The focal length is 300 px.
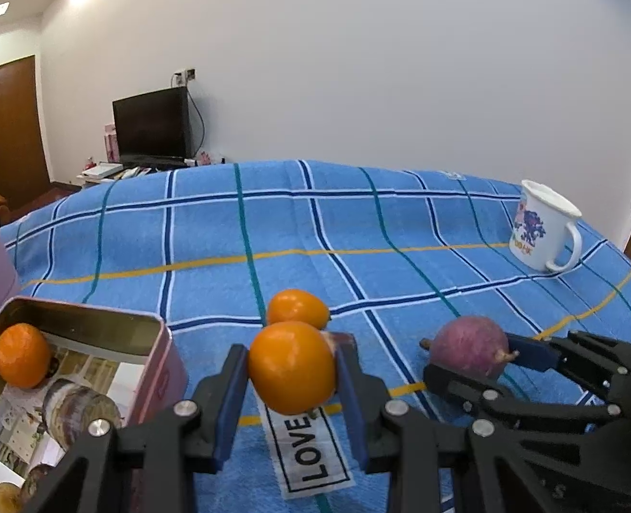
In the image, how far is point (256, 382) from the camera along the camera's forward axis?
0.104 m

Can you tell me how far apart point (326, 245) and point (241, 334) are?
5.45 inches

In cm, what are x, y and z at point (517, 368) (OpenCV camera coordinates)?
(15.8, 8.1, 17.5)

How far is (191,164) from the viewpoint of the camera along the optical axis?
1401 millimetres

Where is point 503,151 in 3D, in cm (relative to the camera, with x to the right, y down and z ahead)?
(80.6, -46.0, 101.1)

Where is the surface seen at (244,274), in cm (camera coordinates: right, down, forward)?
(-6.2, 1.5, 24.9)

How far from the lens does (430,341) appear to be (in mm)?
187

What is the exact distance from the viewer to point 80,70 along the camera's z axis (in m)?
1.648

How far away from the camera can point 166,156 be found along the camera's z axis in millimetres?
1569

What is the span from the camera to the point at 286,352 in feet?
0.342

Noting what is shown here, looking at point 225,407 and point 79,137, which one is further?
point 79,137

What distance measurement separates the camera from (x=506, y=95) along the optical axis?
89.0 centimetres

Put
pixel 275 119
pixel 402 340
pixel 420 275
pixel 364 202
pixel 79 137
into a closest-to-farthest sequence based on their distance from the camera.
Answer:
pixel 402 340, pixel 420 275, pixel 364 202, pixel 275 119, pixel 79 137

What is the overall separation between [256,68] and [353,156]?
677 millimetres

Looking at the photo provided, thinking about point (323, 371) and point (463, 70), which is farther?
point (463, 70)

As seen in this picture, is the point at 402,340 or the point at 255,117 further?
the point at 255,117

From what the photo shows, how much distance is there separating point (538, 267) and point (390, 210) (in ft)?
0.718

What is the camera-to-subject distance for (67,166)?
7.772 feet

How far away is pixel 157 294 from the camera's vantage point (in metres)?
0.216

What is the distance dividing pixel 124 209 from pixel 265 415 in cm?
25.3

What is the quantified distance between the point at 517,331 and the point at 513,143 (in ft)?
3.784

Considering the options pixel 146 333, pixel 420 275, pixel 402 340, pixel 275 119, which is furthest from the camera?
pixel 275 119

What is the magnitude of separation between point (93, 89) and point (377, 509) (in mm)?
2966
